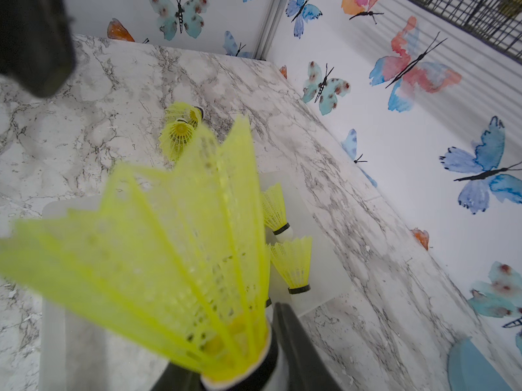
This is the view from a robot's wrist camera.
L/R of the neon yellow shuttlecock at [290, 257] w.r.t. gripper = right
end effector to the neon yellow shuttlecock at [290, 257] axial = 14.0 centimetres
